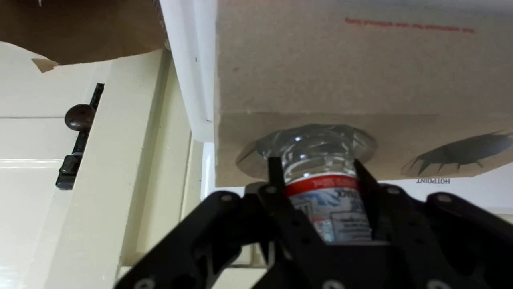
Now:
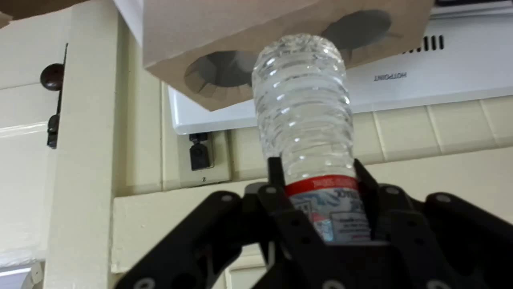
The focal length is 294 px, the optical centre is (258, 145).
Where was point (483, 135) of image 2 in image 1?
out of view
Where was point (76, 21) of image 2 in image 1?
[116, 69]
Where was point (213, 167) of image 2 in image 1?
hidden
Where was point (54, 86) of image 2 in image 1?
[77, 126]
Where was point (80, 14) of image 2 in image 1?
[121, 63]
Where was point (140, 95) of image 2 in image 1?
[166, 153]
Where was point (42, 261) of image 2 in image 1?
out of view
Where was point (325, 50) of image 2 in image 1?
hidden
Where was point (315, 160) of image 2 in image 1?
moved
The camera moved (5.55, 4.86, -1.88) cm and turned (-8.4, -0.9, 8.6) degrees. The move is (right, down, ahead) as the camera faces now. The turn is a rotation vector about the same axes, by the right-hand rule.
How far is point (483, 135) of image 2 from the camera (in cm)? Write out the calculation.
Match in image 1: out of view, so can't triangulate
Depth by eye ≈ 43.5 cm
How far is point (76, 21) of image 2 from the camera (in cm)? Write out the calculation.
Match in image 1: (116, 69)
Lens distortion: small
Without the rotation = (116, 69) rotated by (8.4, 0.9, -8.6) degrees = (102, 45)
Disparity in x = 102 - 76 = 26 px
Pixels from centre = 102 - 258 = -156 px
Depth = (focal length × move right - pixels from centre × move ahead) / disparity = (294 × 5.55 - (-156) × (-1.88)) / 26 = (1631.7 - 293.28) / 26 = 1338.42 / 26 = 51.5 cm
